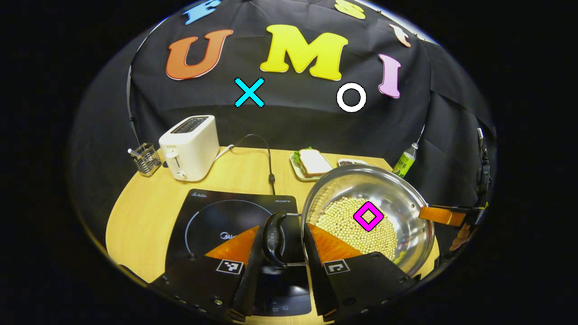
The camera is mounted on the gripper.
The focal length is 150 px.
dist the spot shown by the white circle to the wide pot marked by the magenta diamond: 574 mm
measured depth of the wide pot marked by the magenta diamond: 206 mm
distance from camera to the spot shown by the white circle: 537 mm
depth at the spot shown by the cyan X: 494 mm
